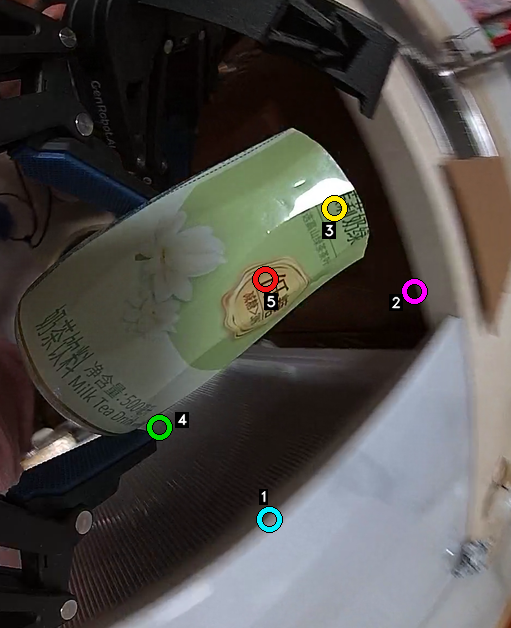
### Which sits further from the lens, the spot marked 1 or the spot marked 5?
The spot marked 1

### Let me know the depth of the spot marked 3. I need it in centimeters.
About 10.0 cm

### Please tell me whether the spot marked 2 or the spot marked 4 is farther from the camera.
The spot marked 4

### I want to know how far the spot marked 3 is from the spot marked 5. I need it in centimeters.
About 3.2 cm

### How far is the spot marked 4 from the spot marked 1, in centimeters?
About 21.7 cm

